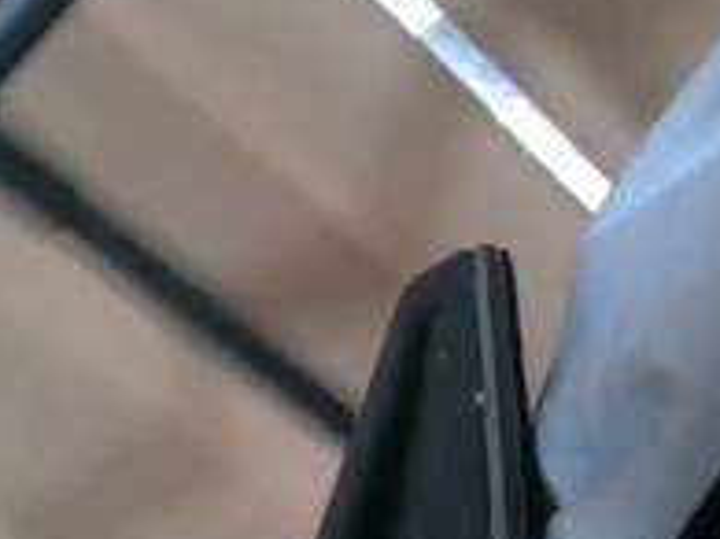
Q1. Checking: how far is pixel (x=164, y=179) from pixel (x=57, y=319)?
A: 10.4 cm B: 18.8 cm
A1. A

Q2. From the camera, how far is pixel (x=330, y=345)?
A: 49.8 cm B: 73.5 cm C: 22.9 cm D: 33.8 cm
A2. B

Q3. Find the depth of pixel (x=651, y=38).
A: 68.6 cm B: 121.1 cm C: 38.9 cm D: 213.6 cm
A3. A

